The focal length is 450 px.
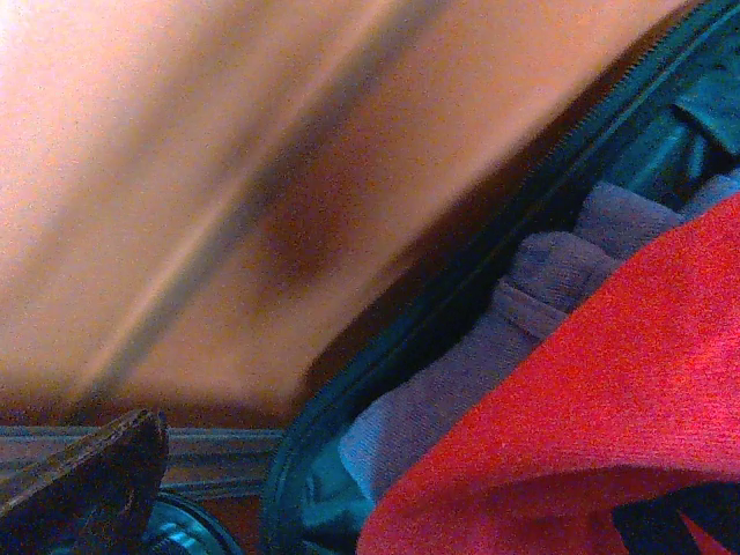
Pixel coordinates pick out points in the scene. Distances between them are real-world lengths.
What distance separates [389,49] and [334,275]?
10.5cm

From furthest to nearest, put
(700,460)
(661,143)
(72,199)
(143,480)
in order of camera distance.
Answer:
1. (661,143)
2. (72,199)
3. (143,480)
4. (700,460)

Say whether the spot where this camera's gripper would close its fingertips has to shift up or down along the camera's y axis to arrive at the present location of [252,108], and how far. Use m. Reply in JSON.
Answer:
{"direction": "up", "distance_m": 0.084}

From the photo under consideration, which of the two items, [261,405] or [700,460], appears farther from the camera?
[261,405]

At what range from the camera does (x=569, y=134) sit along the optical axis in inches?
6.50

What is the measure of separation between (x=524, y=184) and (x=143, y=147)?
0.434ft

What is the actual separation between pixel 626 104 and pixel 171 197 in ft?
0.525

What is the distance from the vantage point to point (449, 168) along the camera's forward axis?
0.182 m

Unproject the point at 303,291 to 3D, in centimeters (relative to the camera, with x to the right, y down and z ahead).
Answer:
(-3.2, 0.7, 21.4)

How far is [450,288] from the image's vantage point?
0.187m

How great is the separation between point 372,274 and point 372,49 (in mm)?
109

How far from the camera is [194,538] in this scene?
0.678ft

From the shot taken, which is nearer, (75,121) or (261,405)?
(75,121)

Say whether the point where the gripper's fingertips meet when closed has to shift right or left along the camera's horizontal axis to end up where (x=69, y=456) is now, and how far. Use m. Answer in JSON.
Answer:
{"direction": "left", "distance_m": 0.049}

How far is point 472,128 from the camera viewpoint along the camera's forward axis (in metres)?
0.170

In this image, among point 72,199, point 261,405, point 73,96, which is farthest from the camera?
point 261,405

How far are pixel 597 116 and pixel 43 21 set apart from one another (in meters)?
0.167

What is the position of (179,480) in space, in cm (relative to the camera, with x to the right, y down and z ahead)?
(-11.8, 12.7, 27.8)

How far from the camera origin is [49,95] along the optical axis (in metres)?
0.116

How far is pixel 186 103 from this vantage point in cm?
12.9

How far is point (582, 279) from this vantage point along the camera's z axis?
0.516ft

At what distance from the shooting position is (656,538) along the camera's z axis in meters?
0.078

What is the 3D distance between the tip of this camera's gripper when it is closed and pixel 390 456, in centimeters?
10.0

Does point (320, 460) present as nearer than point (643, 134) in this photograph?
No

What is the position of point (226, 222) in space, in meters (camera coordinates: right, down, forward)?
(-0.053, -0.020, 0.166)

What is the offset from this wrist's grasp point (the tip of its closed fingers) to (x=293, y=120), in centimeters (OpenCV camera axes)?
(-2.6, -8.2, 4.7)
